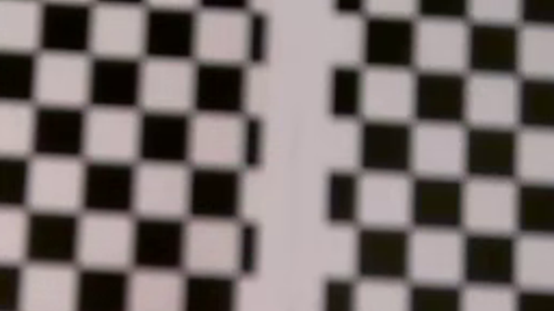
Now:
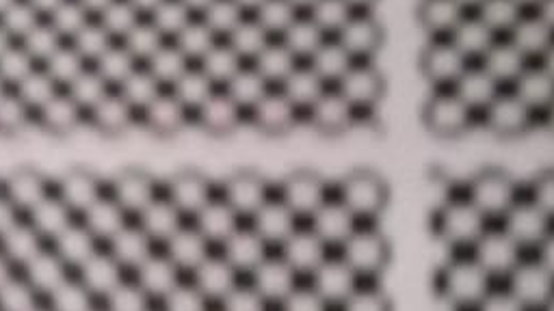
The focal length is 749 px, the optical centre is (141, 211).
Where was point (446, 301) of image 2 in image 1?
[355, 22]
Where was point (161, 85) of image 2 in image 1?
out of view
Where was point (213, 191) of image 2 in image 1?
out of view
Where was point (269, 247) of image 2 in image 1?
out of view
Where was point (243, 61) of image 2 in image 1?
out of view
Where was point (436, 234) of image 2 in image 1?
out of view
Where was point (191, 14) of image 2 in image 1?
out of view
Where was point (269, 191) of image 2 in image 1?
out of view
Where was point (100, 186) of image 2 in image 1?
out of view
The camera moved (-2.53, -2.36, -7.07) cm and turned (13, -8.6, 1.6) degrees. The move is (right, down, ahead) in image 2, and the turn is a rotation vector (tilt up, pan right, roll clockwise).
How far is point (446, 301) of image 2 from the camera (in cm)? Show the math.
Same point in image 1: (355, 22)
Lens distortion: small
With the camera's turn undone = (355, 22) rotated by (-13, 8.6, -1.6) degrees = (471, 183)
Shift in y = 183 - 301 = -118 px
Pixels from centre = 183 - 211 = -28 px
Depth = (focal length * move down - pixels from centre * move ahead) / shift = (749 * (-2.36) - (-28) * (-7.07)) / (-118) = (-1767.64 - 197.96) / (-118) = -1965.6 / (-118) = 16.7 cm
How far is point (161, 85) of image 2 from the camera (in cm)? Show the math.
Same point in image 1: out of view, so can't triangulate
Depth ~ 18.9 cm
